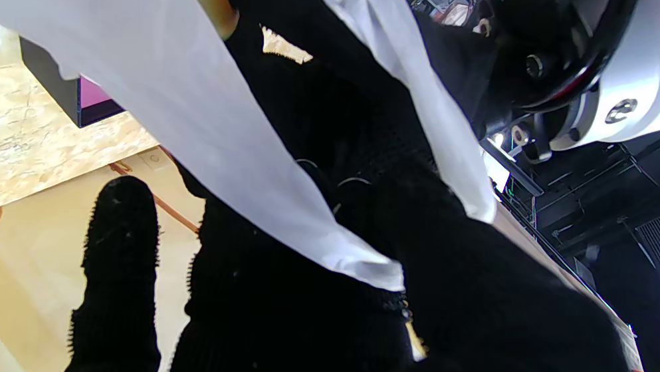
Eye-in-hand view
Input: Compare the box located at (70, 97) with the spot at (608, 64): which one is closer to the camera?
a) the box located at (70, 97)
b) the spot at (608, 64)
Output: b
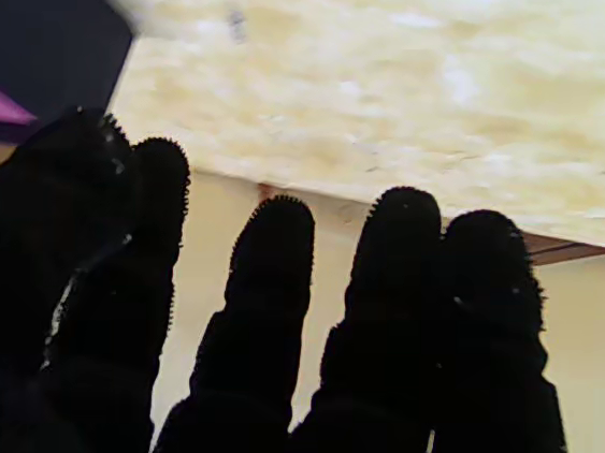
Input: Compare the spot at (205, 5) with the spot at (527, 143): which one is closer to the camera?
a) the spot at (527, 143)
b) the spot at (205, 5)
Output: b
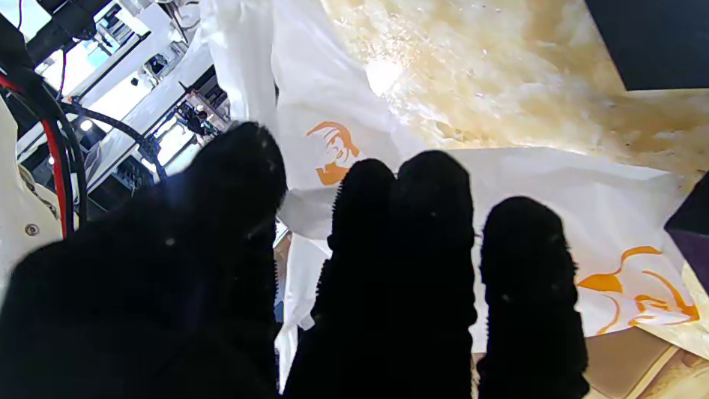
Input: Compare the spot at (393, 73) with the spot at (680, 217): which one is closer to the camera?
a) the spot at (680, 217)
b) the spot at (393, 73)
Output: a
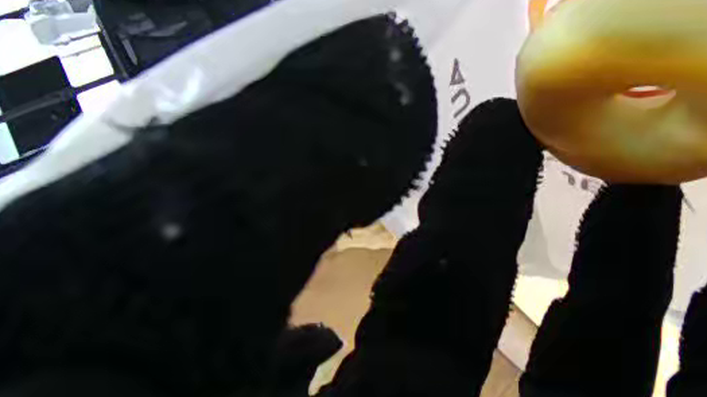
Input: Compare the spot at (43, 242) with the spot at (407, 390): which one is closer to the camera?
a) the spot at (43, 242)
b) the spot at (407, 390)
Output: a
